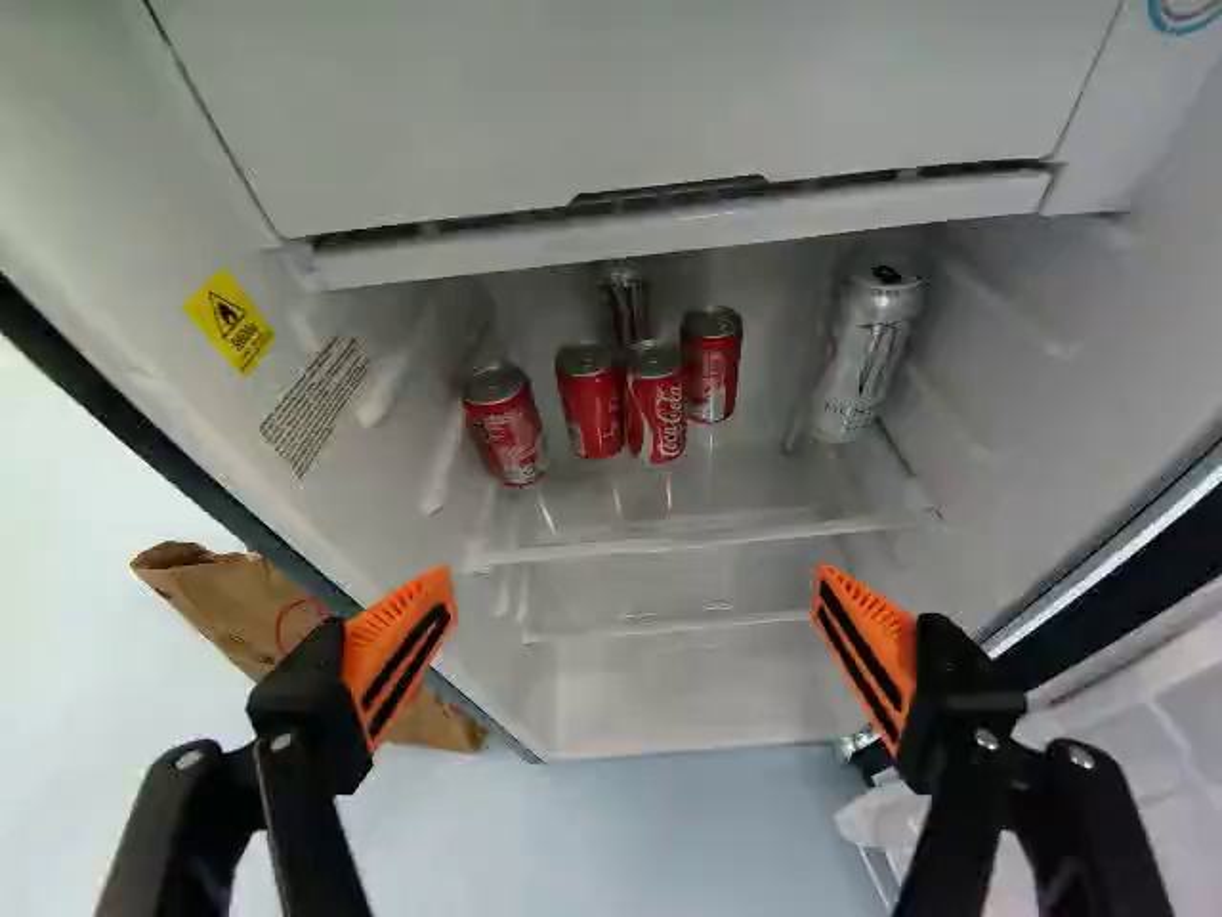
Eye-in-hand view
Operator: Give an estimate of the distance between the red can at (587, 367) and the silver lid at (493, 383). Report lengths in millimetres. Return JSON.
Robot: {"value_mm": 78}
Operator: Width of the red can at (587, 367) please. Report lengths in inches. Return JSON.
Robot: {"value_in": 2.0}
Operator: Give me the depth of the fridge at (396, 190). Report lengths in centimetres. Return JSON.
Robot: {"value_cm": 18.0}
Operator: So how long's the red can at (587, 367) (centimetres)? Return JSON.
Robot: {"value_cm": 10.5}
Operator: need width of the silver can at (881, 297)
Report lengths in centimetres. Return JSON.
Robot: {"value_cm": 5.6}
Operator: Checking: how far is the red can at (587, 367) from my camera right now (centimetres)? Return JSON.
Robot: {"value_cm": 38.3}
